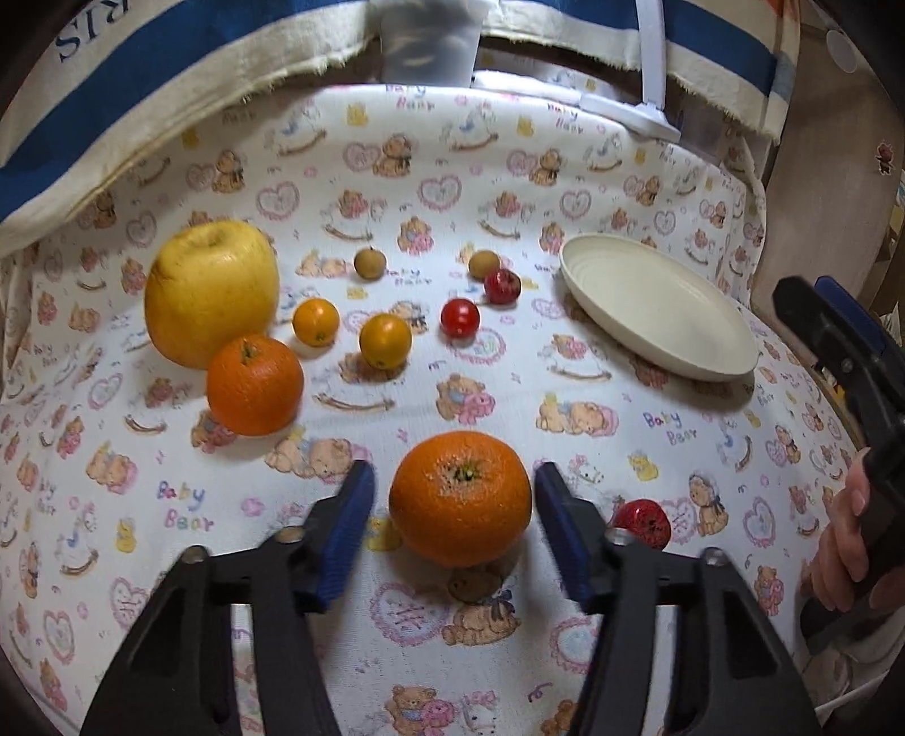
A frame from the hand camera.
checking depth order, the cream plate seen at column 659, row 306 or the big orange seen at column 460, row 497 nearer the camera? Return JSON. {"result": "big orange"}
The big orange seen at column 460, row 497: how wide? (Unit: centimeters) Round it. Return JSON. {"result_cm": 5}
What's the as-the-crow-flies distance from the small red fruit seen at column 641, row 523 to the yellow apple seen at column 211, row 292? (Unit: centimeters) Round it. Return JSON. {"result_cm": 22}
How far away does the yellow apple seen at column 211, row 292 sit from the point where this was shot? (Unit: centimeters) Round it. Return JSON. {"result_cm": 14}
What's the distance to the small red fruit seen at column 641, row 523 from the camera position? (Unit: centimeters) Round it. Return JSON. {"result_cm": 12}
